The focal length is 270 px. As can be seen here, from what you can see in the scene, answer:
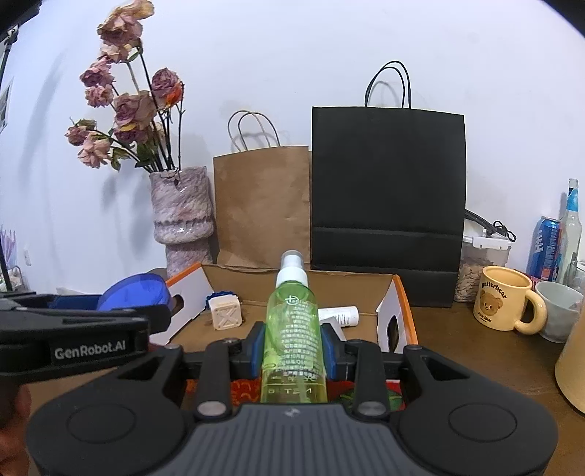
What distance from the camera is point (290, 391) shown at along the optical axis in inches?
3.90

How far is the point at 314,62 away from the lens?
0.440 m

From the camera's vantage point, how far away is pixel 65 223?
760 mm

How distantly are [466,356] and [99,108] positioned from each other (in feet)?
3.504

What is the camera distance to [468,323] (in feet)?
1.185

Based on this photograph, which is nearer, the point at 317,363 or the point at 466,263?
the point at 317,363

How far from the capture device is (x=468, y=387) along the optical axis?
0.187 feet

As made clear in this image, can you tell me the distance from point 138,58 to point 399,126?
71.1 cm

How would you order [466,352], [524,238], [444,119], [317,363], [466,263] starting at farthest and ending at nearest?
[524,238] → [466,263] → [444,119] → [466,352] → [317,363]

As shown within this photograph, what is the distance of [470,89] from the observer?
0.378 m

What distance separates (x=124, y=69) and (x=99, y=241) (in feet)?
1.830

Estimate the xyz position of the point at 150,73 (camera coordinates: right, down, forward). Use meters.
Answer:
(-0.381, -0.505, 0.512)

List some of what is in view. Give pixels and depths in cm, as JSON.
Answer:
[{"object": "cardboard box", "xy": [256, 283], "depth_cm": 44.5}, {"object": "brown bag", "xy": [261, 205], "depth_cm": 49.9}, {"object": "vase", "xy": [181, 220], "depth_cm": 49.1}, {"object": "yellow mug", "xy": [503, 298], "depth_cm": 31.6}]

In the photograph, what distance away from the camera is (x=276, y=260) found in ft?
1.674

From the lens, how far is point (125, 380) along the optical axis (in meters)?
0.060

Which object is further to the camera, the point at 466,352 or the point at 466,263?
the point at 466,263

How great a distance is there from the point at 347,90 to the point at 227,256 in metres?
0.423

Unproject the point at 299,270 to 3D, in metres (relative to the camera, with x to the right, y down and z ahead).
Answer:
(0.004, 0.004, 0.174)
